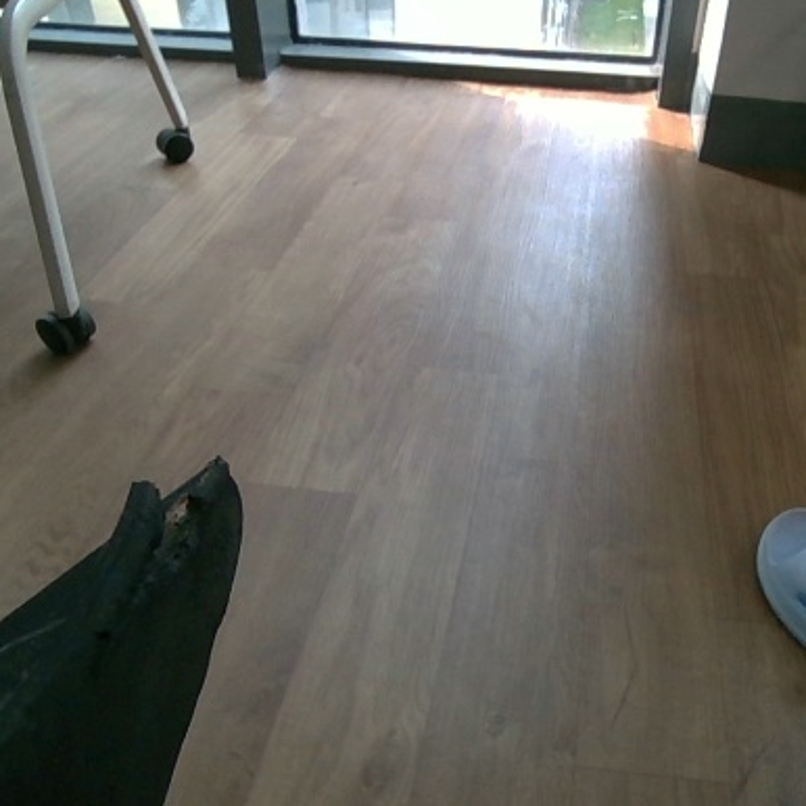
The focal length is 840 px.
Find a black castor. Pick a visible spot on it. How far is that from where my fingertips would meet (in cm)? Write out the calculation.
Where the fingertips would meet: pixel (569, 492), depth ≈ 10.2 cm
Black castor: pixel (63, 337), depth ≈ 91.3 cm
Forward = object depth − fingertip depth = 91.3 − 10.2 = 81.1 cm
Right of the fingertips ≈ -48.5 cm
Down from the fingertips ≈ 0.1 cm
Distance = √(forward² + right² + down²) = √(81.1² + (-48.5)² + 0.1²) = 94.5 cm
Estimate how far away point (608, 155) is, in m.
1.404
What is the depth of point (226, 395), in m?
0.874
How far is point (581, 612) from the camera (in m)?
0.665
